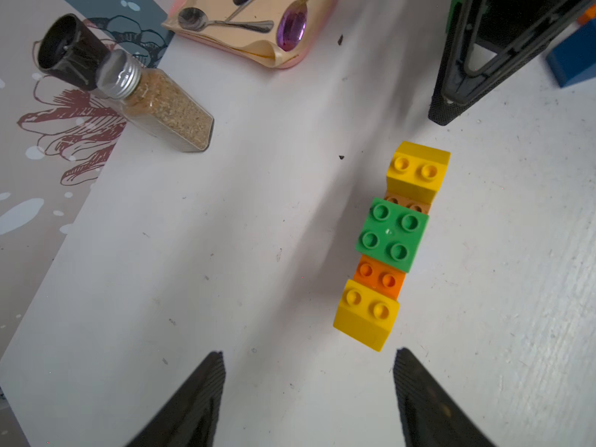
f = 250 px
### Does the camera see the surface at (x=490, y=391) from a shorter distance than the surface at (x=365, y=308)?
nope

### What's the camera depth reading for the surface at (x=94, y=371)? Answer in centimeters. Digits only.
32.5

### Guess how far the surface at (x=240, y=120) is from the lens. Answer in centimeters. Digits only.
31.9

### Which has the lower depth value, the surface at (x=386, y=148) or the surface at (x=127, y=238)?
surface at (x=386, y=148)

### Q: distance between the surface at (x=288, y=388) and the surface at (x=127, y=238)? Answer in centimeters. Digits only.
28.0

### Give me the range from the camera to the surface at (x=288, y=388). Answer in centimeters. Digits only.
23.6

